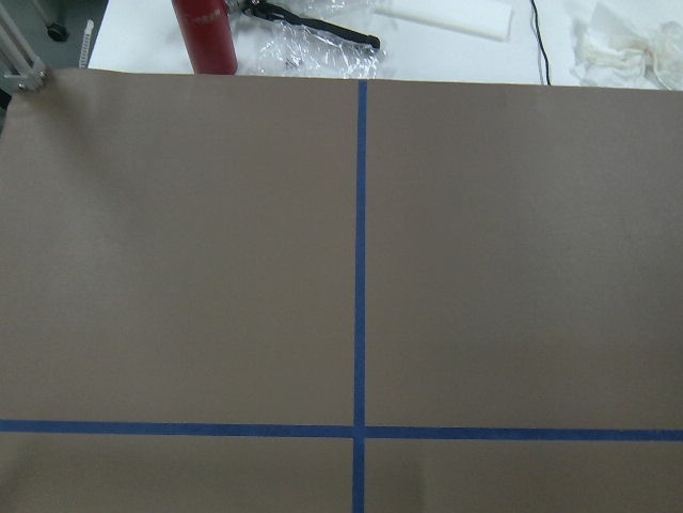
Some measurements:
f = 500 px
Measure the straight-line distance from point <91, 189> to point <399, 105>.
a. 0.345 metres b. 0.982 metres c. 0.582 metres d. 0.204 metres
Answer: a.
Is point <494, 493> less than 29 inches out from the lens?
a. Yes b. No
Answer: a.
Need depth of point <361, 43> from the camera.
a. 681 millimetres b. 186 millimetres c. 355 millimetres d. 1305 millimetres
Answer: a.
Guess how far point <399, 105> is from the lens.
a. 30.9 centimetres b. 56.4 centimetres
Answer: b.
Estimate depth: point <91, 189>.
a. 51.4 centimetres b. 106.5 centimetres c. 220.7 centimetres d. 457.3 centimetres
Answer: a.
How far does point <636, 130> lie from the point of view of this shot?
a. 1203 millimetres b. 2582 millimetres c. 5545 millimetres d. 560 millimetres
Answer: d.
